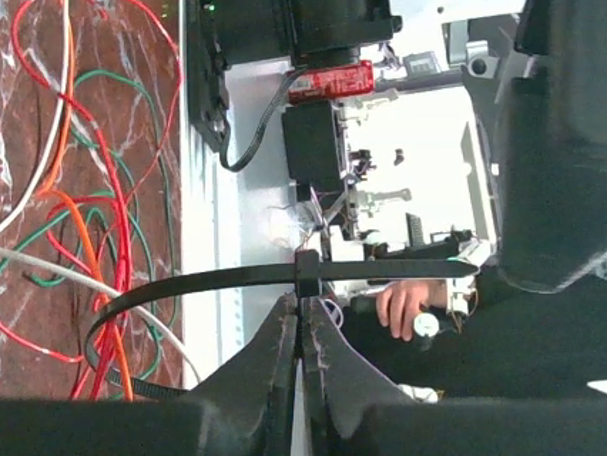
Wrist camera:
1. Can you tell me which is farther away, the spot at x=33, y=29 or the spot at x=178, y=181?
The spot at x=178, y=181.
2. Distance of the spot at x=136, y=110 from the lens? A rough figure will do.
32 cm.
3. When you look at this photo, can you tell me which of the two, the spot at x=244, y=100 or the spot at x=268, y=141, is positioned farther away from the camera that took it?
The spot at x=268, y=141.
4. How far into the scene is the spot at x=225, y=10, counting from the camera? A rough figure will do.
43 cm.
